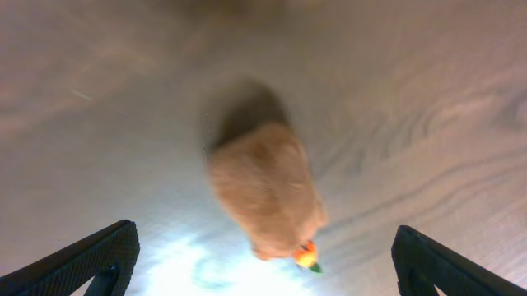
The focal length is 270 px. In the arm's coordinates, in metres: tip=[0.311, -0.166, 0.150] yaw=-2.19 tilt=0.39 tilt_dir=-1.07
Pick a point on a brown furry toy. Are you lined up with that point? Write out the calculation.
Brown furry toy: at (260, 175)
Where the gripper would land: (237, 187)
Offset right in the image ~ 0.014 m
Offset up in the image ~ 0.009 m
Image right, in the arm's axes = (cos(yaw), sin(yaw)) = (cos(-2.19), sin(-2.19)) = (-0.580, -0.814)
Image up, in the arm's axes = (-sin(yaw), cos(yaw)) = (0.814, -0.580)
Move = offset right * image right + offset up * image up = 0.014 * (-0.580, -0.814) + 0.009 * (0.814, -0.580) = (-0.001, -0.017) m
New position = tip + move = (0.311, -0.166) + (-0.001, -0.017) = (0.310, -0.183) m
Length of the move = sqrt((-0.001)**2 + (-0.017)**2) = 0.017 m
Lined up (within 0.02 m)? 0.017 < 0.02, so yes
